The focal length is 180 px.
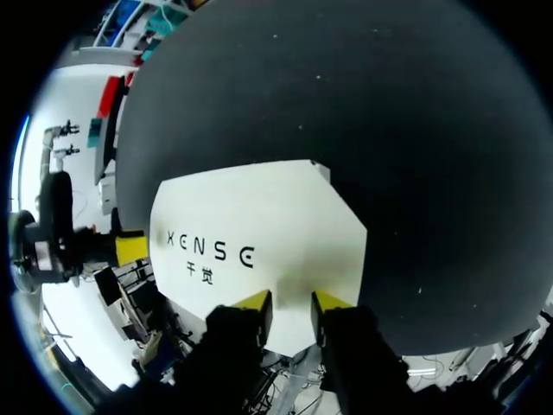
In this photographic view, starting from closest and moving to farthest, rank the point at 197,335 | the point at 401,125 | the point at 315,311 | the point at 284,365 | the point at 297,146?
1. the point at 315,311
2. the point at 401,125
3. the point at 297,146
4. the point at 284,365
5. the point at 197,335

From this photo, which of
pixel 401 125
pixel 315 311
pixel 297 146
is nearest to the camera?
pixel 315 311

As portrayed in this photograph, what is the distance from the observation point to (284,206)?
0.365 ft

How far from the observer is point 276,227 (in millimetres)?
113

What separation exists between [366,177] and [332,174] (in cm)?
2.9

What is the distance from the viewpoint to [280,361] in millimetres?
903

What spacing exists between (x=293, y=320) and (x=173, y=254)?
0.135 m

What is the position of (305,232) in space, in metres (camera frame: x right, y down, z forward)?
(0.010, 0.006, 0.107)

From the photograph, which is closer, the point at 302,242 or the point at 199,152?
the point at 302,242

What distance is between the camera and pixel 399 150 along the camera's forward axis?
11.6 centimetres

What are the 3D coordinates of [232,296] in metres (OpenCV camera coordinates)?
(-0.044, 0.058, 0.128)

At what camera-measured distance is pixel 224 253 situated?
5.08 inches

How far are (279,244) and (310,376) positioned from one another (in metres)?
1.111

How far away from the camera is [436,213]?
0.364 ft

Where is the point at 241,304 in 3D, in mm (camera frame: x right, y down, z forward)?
(-25, 43, 86)

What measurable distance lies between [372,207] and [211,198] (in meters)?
0.130

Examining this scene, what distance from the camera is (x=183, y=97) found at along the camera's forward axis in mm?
202

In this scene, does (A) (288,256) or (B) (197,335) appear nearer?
(A) (288,256)

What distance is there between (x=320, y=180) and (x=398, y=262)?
0.323 feet

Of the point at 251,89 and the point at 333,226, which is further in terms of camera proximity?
the point at 251,89

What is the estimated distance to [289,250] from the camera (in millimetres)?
110

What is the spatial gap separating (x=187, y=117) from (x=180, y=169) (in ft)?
0.263

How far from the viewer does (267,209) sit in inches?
4.56
